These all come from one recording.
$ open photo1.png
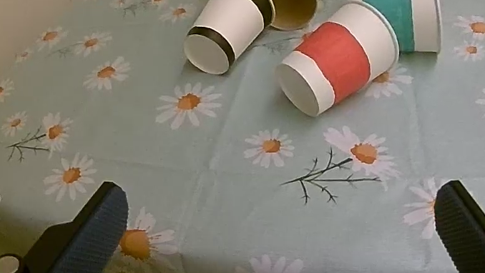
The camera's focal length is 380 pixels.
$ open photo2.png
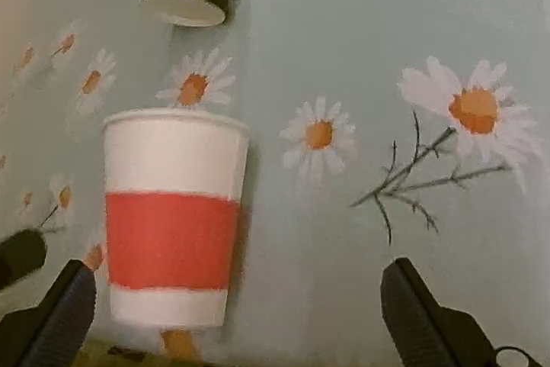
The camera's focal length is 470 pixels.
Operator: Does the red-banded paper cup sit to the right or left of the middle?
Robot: left
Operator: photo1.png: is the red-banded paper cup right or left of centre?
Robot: right
